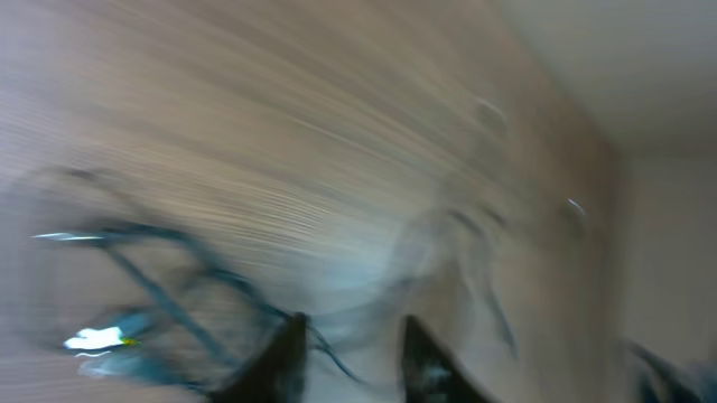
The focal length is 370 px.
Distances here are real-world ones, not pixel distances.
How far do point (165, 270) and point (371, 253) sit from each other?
18.0 cm

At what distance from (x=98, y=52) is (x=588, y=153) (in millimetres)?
802

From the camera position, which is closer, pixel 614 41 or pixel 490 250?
pixel 490 250

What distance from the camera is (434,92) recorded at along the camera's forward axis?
1.356 ft

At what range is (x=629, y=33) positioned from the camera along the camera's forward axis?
1.653ft

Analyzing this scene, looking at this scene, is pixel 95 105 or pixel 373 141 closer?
pixel 95 105

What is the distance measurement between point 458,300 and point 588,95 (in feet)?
1.564

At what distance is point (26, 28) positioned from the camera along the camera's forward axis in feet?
0.637

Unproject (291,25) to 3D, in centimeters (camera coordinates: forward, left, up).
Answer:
(29.7, 5.5, 14.6)

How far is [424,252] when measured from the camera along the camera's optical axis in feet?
1.312

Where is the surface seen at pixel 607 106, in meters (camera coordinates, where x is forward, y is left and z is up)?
(0.671, -0.463, 0.178)

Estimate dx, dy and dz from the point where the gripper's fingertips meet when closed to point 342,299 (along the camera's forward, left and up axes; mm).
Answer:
(232, 14, -54)

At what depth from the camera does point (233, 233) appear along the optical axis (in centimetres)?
26.5

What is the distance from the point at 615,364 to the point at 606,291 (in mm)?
188

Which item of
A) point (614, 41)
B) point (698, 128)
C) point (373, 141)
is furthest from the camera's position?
point (698, 128)

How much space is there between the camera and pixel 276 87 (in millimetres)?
288

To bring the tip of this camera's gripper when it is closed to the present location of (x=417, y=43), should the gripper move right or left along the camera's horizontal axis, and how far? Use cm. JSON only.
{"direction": "right", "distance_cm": 6.4}

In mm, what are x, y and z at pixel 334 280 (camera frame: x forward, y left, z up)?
(322, 22, -69)

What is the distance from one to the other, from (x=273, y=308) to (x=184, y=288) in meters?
0.071

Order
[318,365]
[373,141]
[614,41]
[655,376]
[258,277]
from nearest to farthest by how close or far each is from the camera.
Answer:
[258,277], [318,365], [373,141], [655,376], [614,41]

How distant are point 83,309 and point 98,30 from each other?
0.540ft

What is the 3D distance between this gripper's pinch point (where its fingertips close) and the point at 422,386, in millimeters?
29

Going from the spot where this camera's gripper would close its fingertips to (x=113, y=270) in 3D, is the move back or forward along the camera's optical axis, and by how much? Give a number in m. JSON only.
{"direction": "forward", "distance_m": 0.122}

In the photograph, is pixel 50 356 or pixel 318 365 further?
pixel 318 365

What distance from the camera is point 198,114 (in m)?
0.250

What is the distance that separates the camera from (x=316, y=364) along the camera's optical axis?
12.19 inches

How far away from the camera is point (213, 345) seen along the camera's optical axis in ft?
0.836
